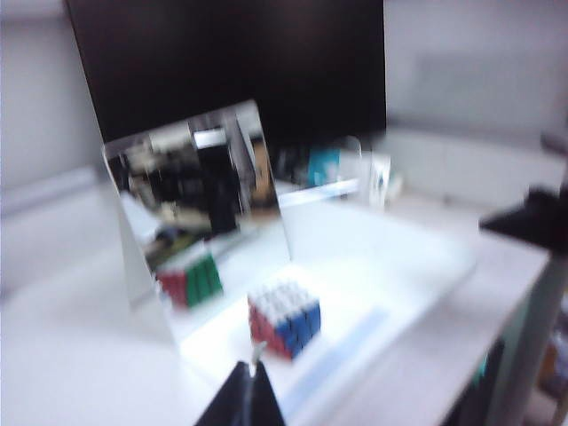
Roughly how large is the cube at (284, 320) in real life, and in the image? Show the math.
True span ~ 7.9 cm
Edges: (282, 283), (287, 358)
Span in pixels = sqrt((287 - 282)**2 + (358 - 283)**2) = 75 px
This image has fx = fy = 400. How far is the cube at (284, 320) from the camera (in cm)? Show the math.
Depth = focal length * true span / span in pixels = 400 * 7.9 / 75 = 42.1 cm
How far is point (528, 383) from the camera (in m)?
0.768
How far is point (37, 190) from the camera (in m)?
0.632
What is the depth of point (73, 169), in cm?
68.6
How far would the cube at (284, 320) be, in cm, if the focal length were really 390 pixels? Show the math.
Depth = focal length * true span / span in pixels = 390 * 7.9 / 75 = 41.1 cm
